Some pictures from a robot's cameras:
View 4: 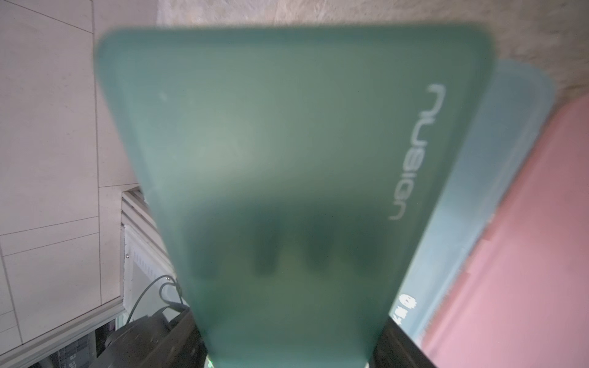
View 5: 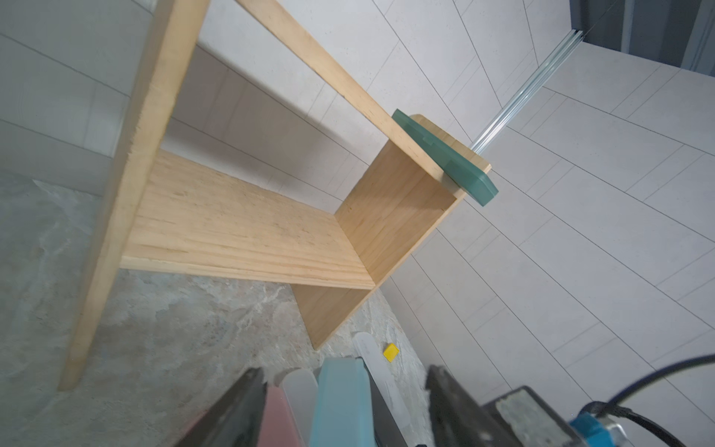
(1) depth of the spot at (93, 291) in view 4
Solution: 19.1 inches
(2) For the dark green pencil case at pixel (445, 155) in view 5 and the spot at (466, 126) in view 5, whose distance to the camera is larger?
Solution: the spot at (466, 126) in view 5
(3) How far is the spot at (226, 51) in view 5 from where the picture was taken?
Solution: 17.3 inches
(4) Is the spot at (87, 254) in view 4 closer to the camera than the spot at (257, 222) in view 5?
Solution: no
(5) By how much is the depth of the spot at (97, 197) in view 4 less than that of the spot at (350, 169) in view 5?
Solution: 12.5 inches
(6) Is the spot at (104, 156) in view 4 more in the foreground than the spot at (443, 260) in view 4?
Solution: no
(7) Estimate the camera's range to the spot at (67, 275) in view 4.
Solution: 16.7 inches
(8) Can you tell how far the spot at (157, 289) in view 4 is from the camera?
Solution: 16.3 inches
